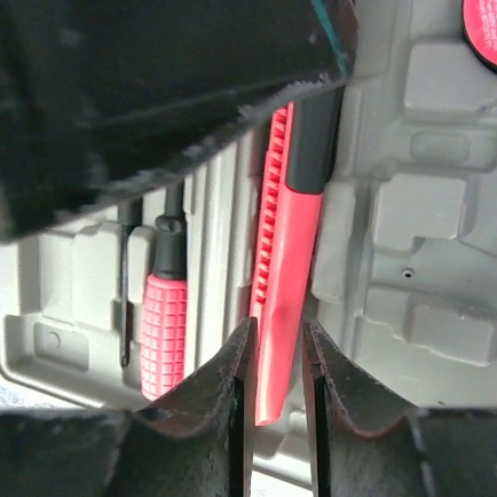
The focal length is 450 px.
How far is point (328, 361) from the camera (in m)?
0.105
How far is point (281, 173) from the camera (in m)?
0.154
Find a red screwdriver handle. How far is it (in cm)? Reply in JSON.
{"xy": [166, 297], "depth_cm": 17.8}
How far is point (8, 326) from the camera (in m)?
0.225
